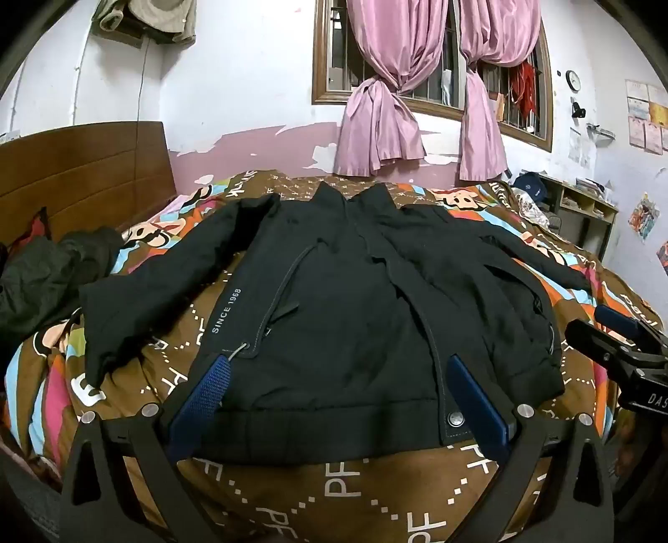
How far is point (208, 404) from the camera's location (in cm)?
8.0

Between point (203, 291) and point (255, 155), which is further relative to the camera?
point (255, 155)

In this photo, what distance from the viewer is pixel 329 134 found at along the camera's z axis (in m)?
1.239

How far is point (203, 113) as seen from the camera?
1.093 meters

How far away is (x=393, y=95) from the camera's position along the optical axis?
1.100 m

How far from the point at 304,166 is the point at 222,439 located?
1.406 metres

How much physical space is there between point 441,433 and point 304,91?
1507mm

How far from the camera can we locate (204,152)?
1216mm

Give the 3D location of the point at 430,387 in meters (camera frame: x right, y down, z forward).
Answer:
(0.071, 0.079, 0.169)

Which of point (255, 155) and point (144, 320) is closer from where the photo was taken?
point (144, 320)

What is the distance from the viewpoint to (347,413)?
15.5 centimetres

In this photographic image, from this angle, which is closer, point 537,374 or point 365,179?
point 537,374

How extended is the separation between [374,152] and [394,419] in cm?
129.2

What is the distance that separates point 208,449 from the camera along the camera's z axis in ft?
0.422

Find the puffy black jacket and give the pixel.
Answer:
(355, 301)

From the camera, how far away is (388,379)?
174mm

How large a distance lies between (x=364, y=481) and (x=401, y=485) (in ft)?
0.083

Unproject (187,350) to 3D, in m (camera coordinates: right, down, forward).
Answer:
(-0.150, 0.071, 0.224)
